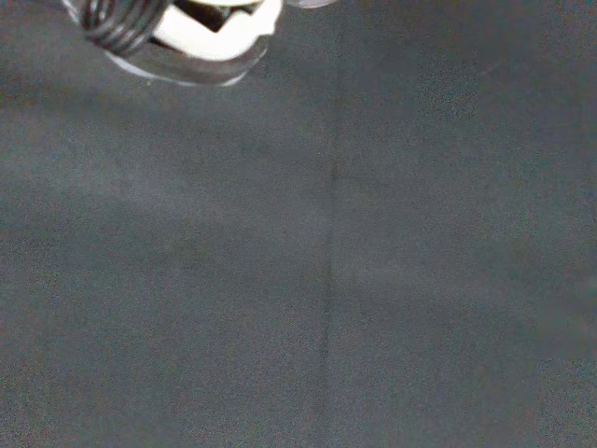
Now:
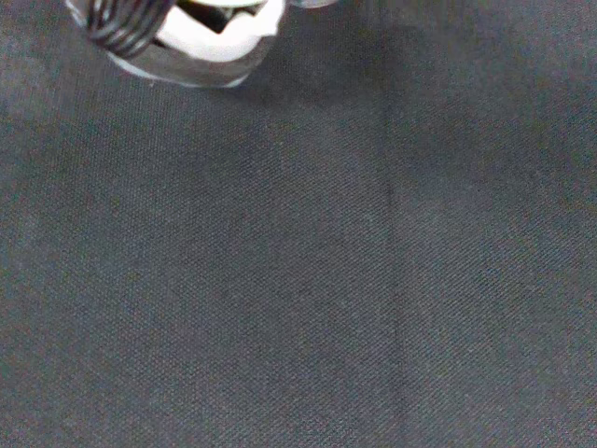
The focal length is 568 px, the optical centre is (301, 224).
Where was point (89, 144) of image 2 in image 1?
[202, 229]
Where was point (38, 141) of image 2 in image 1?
[180, 226]
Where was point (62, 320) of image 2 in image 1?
[190, 308]
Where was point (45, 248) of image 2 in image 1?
[183, 276]
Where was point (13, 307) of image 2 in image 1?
[170, 300]
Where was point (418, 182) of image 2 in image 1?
[344, 261]
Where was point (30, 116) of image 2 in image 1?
[177, 213]
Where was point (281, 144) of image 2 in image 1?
[285, 237]
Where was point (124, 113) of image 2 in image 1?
[217, 216]
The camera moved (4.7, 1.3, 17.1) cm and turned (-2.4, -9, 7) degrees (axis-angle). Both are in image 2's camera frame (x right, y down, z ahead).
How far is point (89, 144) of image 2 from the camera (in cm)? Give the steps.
In image 1: (202, 229)
Lens distortion: small
Without the rotation = (202, 229) rotated by (2.4, 9, -7) degrees = (292, 212)
Disparity in x = 292 - 89 = 203 px
Pixels from centre = 292 - 301 = -9 px
Depth = (focal length × move right - pixels from centre × move ahead) / disparity = (568 × 4.7 - (-9) × 17.1) / 203 = (2669.6 - (-153.9)) / 203 = 2823.5 / 203 = 13.9 cm
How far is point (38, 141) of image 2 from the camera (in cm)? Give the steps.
In image 1: (180, 226)
Lens distortion: small
Without the rotation = (180, 226) rotated by (2.4, 9, -7) degrees = (270, 211)
Disparity in x = 270 - 38 = 232 px
Pixels from centre = 270 - 301 = -31 px
Depth = (focal length × move right - pixels from centre × move ahead) / disparity = (568 × 4.7 - (-31) × 17.1) / 232 = (2669.6 - (-530.1)) / 232 = 3199.7 / 232 = 13.8 cm
